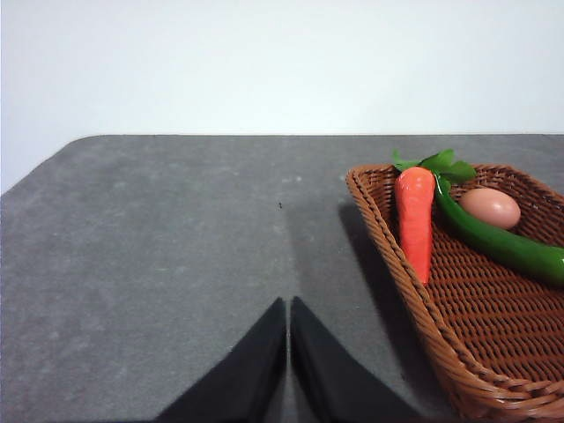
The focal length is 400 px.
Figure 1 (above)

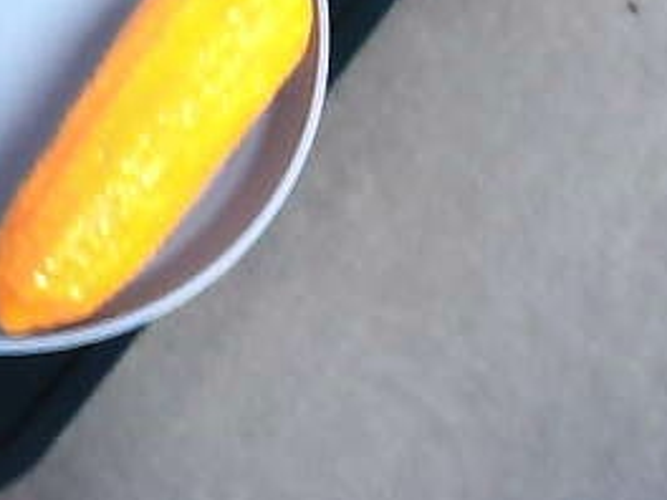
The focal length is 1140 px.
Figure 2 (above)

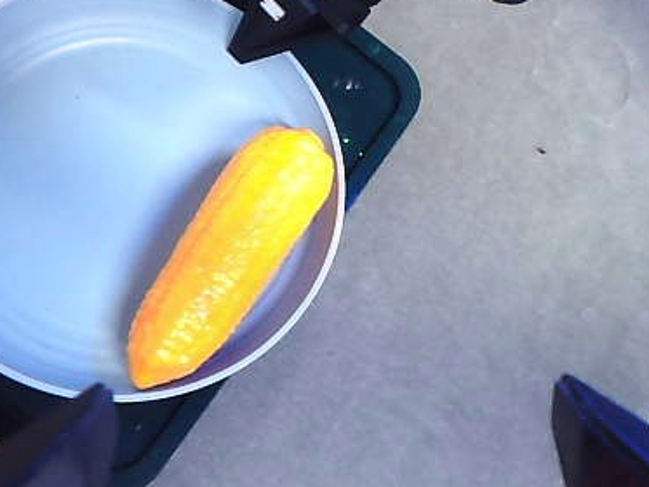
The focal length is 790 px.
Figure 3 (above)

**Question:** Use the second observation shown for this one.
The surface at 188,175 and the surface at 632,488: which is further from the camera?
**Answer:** The surface at 632,488.

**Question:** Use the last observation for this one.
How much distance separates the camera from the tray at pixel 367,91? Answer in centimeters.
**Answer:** 42.9cm.

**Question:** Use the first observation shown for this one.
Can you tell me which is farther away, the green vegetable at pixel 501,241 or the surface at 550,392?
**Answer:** The green vegetable at pixel 501,241.

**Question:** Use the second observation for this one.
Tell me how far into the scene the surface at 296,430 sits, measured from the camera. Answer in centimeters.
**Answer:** 37.3cm.

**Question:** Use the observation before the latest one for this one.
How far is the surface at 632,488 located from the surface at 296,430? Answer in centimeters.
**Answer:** 12.5cm.

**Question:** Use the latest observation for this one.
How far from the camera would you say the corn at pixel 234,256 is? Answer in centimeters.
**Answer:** 34.7cm.

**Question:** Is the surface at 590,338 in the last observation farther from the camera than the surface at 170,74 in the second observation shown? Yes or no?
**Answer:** Yes.

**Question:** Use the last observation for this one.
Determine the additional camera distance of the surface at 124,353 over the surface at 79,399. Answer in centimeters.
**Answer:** 24.7cm.

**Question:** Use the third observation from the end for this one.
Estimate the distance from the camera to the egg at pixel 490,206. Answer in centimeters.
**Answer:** 39.8cm.

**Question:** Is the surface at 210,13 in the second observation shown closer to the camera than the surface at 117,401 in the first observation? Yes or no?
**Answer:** No.

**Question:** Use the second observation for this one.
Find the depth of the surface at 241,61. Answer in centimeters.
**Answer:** 33.7cm.

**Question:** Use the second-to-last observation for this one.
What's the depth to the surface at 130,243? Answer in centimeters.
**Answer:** 33.0cm.

